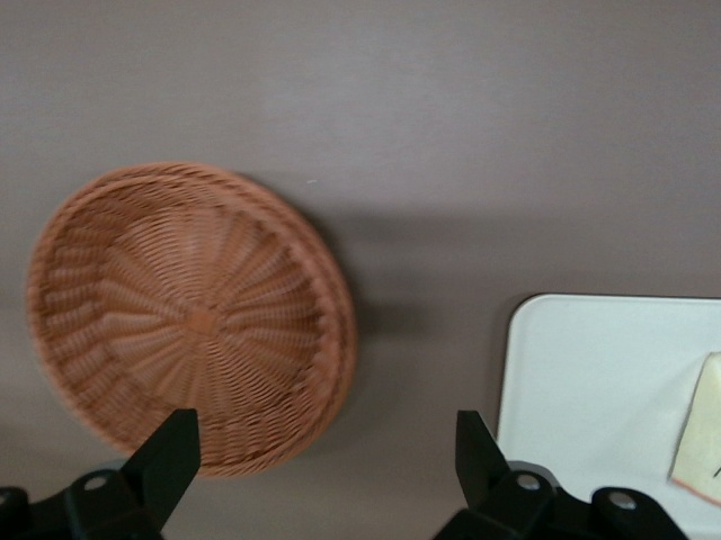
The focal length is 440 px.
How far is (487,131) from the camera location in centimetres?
37.0

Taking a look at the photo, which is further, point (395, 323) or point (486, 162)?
point (395, 323)

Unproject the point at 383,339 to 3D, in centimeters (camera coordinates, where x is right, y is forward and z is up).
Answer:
(1.9, 42.6, -6.2)

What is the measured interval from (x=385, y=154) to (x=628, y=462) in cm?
39.4

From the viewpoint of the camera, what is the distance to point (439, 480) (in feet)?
1.528

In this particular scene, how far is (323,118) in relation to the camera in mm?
375

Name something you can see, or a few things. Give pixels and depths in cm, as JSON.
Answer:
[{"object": "basket", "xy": [185, 315], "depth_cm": 41.7}, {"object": "tray", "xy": [586, 381], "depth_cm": 42.2}]

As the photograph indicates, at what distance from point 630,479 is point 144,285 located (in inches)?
20.66

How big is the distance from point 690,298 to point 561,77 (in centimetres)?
23.2

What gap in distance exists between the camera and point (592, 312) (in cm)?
40.4

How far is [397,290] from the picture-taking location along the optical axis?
0.412 meters

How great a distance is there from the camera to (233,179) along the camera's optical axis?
0.336m

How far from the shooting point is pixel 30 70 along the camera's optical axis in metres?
0.380

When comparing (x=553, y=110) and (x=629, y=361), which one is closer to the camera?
(x=553, y=110)

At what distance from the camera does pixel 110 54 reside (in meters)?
0.372

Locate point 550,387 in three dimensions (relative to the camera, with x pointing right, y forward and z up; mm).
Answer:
(183, 427, -110)

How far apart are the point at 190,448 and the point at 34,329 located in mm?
340

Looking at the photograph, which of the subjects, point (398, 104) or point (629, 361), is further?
point (629, 361)
